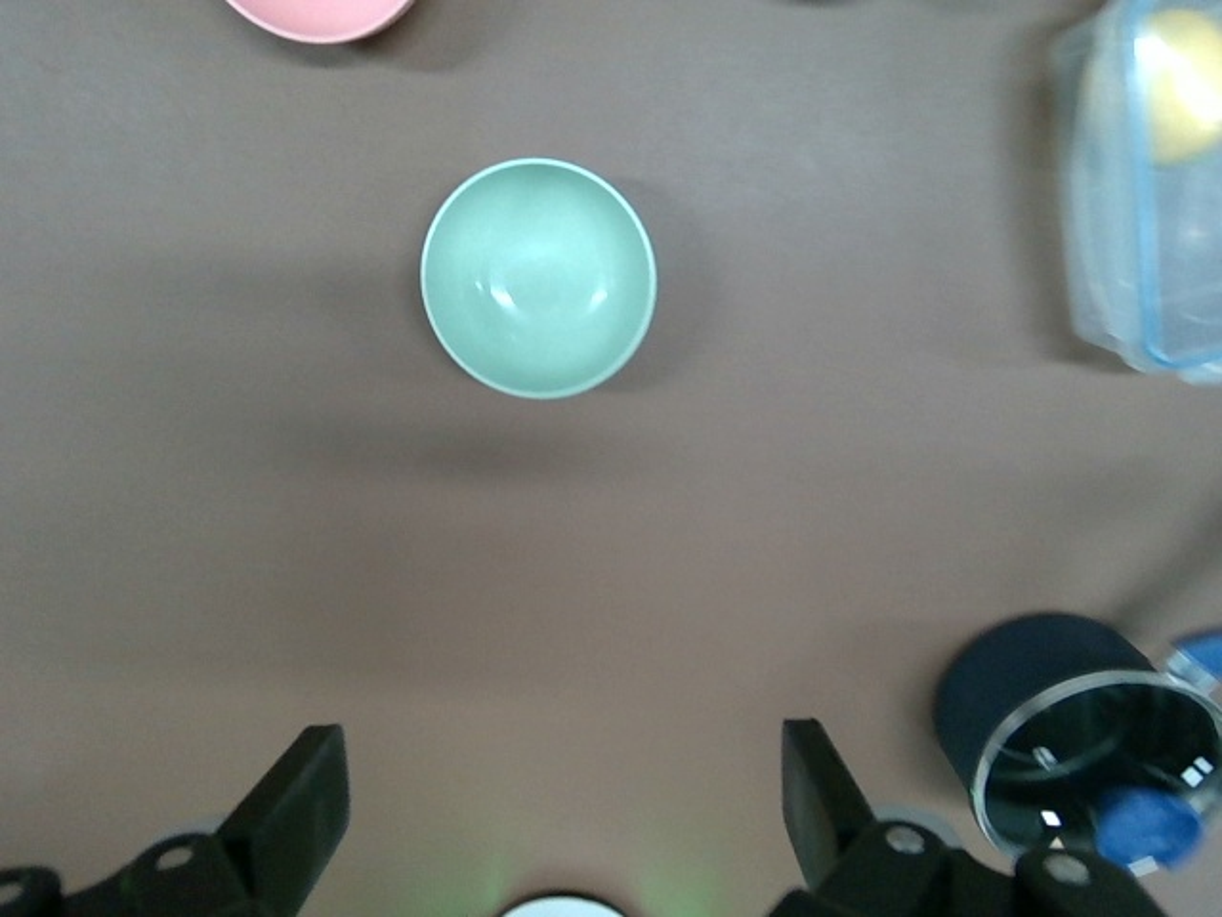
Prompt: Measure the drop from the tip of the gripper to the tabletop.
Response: 34.9 cm

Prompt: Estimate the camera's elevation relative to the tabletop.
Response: 48.3 cm

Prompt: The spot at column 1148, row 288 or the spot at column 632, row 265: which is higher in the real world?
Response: The spot at column 1148, row 288

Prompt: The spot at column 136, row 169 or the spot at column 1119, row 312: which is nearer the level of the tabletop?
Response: The spot at column 136, row 169

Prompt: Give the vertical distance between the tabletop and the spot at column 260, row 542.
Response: 0.0 cm

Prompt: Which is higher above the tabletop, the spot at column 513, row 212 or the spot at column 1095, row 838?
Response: The spot at column 1095, row 838

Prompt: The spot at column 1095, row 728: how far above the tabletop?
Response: 3.8 cm

